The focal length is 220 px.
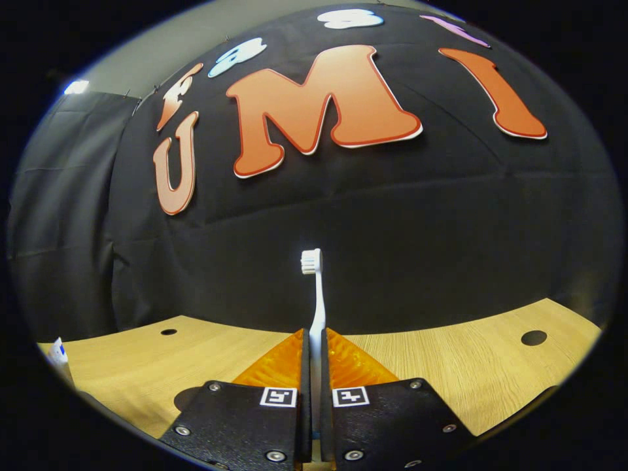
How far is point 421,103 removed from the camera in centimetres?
24.5

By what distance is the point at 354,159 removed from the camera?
1.016 feet

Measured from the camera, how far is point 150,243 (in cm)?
58.9

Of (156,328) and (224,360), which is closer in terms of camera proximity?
(224,360)

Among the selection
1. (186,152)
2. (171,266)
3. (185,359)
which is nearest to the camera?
(185,359)

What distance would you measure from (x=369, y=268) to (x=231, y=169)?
352 mm

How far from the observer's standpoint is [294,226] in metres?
0.374

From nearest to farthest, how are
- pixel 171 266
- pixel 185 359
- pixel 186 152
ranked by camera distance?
pixel 185 359 → pixel 186 152 → pixel 171 266

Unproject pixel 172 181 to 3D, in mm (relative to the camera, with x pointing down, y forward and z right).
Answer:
(-186, 500, -420)

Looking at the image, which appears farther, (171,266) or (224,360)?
(171,266)

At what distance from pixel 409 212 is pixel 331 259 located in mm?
161

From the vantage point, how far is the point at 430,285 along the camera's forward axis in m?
0.311

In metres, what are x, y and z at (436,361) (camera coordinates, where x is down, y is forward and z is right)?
(0.221, 0.227, 0.194)

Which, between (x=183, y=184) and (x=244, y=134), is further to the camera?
(x=183, y=184)

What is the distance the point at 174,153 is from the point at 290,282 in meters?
0.543

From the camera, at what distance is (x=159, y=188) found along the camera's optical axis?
1.784ft

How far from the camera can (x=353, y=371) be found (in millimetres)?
81

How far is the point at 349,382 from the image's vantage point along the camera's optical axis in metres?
0.071

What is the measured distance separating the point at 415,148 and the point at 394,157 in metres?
0.041

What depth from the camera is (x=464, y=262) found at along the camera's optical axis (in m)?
0.281

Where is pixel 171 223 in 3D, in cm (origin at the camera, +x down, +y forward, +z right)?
(-4.5, 52.5, -42.8)

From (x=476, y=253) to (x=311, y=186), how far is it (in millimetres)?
313

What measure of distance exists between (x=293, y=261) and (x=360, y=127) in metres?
0.295
